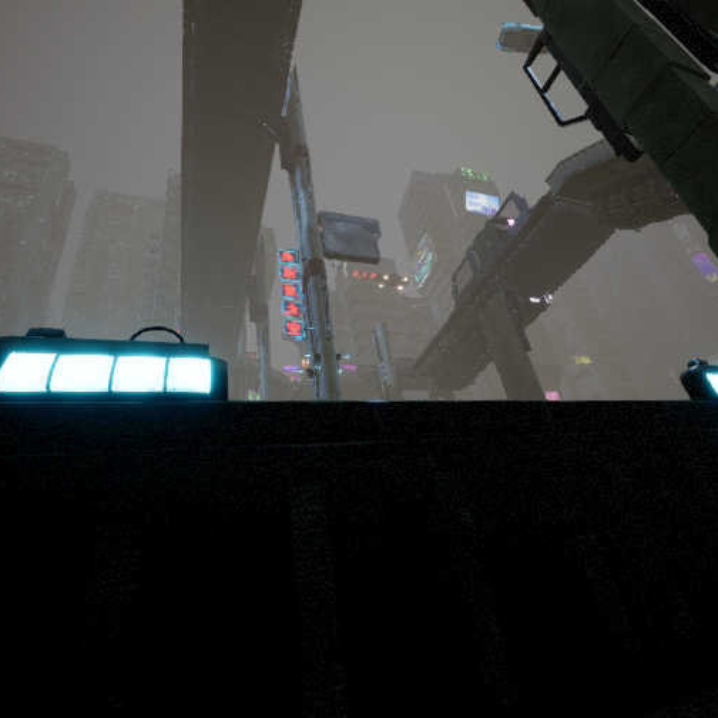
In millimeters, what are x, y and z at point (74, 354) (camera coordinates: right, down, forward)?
(-1662, -33, 2776)

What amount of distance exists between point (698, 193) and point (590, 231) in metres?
22.5

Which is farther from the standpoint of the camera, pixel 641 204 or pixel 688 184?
pixel 641 204

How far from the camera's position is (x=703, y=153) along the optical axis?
4687 mm

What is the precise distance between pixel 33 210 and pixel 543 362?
82670mm

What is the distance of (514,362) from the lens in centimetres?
2342

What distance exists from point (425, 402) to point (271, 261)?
79.8 metres

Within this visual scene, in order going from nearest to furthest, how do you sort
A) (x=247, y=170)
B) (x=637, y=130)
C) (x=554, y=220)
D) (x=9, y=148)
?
(x=637, y=130) → (x=554, y=220) → (x=247, y=170) → (x=9, y=148)

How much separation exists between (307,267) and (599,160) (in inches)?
578

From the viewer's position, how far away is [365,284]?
75.4 m

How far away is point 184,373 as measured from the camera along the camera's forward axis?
112 inches

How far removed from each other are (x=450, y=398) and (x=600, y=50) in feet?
121

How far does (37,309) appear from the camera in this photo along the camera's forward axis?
67611 mm

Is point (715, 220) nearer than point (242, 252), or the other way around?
point (715, 220)

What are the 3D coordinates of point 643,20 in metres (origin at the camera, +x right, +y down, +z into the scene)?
(3.79, -4.50, 5.71)

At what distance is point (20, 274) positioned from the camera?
6318 cm

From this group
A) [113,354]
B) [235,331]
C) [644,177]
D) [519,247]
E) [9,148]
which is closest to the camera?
[113,354]

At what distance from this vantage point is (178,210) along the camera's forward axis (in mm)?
74016

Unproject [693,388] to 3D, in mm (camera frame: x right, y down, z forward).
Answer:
(3514, 306, 4616)

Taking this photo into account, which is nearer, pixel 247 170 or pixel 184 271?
pixel 247 170

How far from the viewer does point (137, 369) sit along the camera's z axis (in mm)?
2786

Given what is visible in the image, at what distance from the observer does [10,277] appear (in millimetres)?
62557

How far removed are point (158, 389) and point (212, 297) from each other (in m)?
42.8
